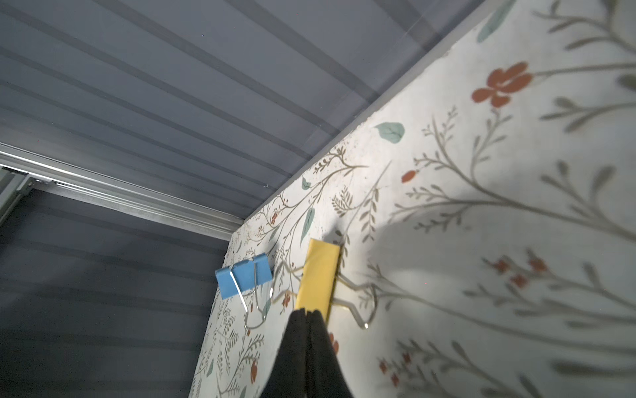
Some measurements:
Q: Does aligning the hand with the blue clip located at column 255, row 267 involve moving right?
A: No
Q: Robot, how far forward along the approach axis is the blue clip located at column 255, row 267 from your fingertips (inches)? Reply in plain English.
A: Projected onto the approach axis, the distance from the fingertips to the blue clip located at column 255, row 267 comes to 4 inches.
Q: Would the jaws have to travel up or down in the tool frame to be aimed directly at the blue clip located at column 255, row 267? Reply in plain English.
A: In the gripper's frame, pointing straight at the blue clip located at column 255, row 267 requires the gripper to move down.
